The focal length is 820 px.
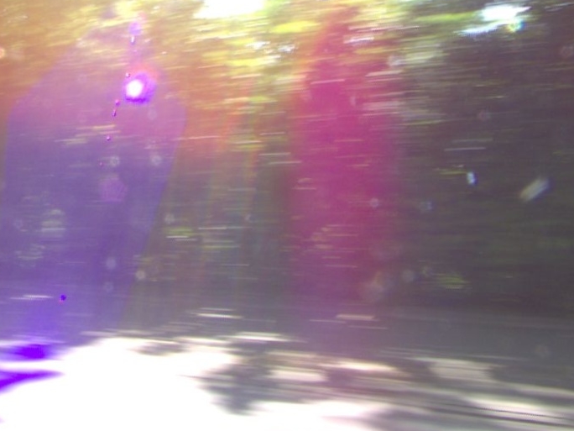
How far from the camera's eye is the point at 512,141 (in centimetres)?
940

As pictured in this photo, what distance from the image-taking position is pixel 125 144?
43.4ft

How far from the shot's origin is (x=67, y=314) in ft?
31.4

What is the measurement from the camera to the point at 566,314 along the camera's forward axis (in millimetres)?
10187

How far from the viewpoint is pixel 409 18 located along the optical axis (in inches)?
494

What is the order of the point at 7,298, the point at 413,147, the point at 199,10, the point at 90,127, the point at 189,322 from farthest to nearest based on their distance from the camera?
the point at 199,10
the point at 90,127
the point at 7,298
the point at 413,147
the point at 189,322

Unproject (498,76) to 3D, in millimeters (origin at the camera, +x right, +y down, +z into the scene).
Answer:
(2366, -1567, 10402)

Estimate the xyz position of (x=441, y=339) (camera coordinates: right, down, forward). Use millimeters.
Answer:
(1426, 1154, 8639)

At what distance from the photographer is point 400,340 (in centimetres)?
858

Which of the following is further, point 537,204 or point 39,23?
point 39,23

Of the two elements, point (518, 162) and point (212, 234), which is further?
point (212, 234)

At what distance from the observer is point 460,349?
818 cm

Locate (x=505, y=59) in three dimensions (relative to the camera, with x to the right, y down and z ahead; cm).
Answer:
(234, -167, 996)

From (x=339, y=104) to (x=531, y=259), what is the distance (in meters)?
2.72

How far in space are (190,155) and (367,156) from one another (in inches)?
93.3

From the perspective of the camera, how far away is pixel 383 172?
32.6 feet

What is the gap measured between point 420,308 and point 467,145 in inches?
78.1

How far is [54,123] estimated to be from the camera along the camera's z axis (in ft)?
36.7

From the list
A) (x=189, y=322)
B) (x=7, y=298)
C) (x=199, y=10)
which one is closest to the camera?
(x=189, y=322)

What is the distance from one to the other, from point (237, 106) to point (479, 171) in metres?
3.29

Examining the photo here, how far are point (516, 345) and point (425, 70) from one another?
3344mm

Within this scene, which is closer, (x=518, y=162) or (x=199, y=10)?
(x=518, y=162)

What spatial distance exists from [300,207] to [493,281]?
7.65ft
